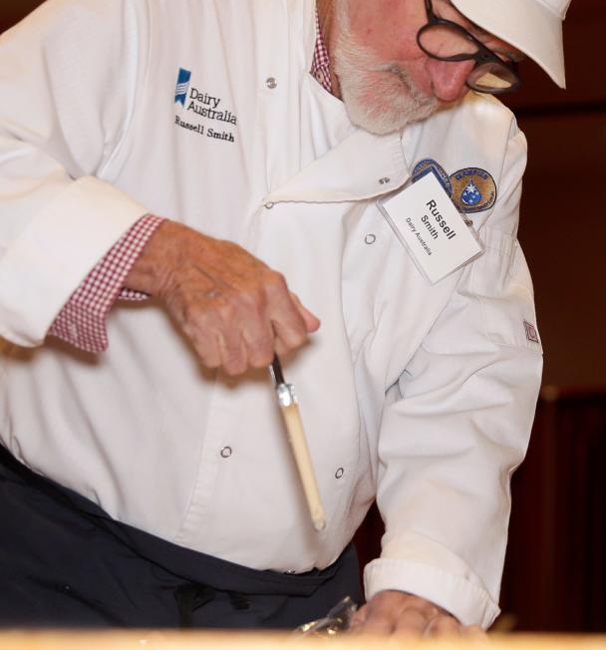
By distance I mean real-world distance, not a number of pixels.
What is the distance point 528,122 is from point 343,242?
492cm

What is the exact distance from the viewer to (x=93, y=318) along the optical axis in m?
1.27

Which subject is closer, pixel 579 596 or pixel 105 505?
pixel 105 505

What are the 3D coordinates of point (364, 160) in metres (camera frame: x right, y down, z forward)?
(0.07, -0.20, 1.62)

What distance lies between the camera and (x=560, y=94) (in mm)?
6025

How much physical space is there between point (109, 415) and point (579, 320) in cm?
627

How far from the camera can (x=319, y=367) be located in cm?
154

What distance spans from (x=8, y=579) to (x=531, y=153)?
19.6 ft

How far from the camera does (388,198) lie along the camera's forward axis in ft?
5.42

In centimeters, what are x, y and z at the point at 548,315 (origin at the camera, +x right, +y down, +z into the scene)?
(135, -5, 756)

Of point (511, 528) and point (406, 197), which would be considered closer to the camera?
point (406, 197)

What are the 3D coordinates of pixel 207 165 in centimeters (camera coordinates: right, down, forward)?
(-11, -18, 153)

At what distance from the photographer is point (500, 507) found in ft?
5.21

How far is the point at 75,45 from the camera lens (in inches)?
56.0

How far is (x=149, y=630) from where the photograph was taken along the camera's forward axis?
1445mm

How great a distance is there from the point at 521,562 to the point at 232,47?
5.65 m

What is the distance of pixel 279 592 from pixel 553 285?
623 centimetres

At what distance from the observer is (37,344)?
1.28 m

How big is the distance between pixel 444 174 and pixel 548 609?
5.58 m

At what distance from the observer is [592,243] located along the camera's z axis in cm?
753
